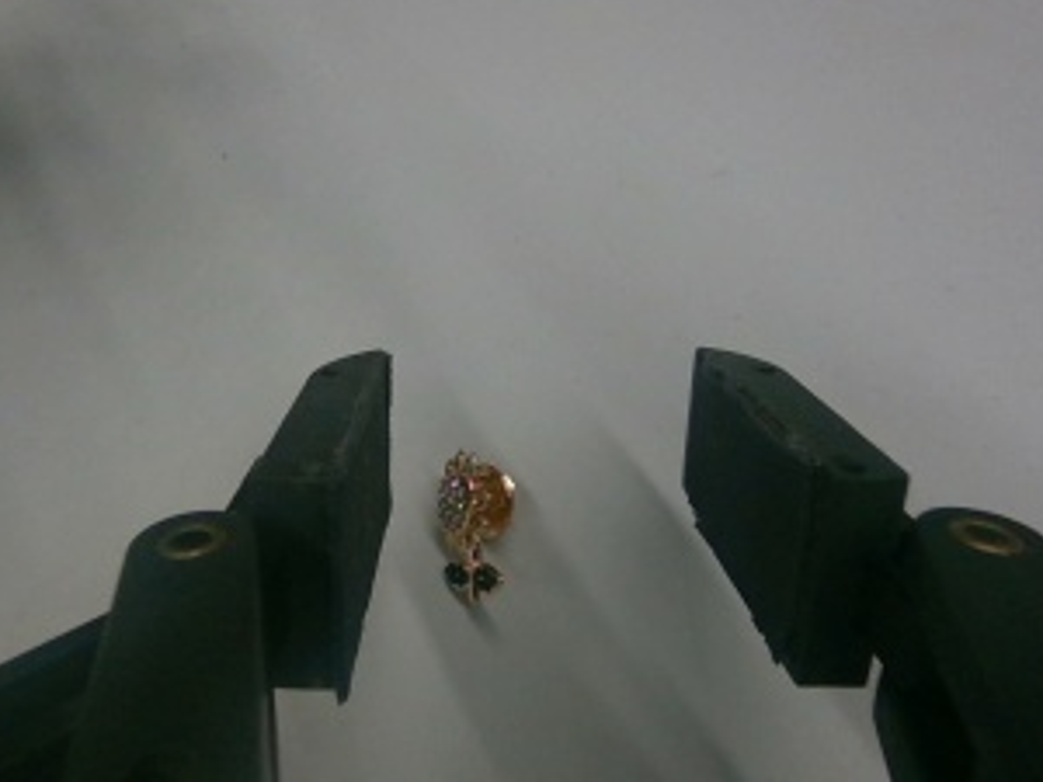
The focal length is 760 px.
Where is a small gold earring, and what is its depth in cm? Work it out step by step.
Pixel: (474, 523)
Edges: (476, 457), (476, 599)
Span in pixels = 599 - 457 = 142 px
Actual span: about 2.1 cm
Distance = focal length * actual span / span in pixels = 760 * 2.1 / 142 = 11.2 cm
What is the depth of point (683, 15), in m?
0.182
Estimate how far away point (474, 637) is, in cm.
10.9
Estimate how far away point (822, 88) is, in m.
0.164
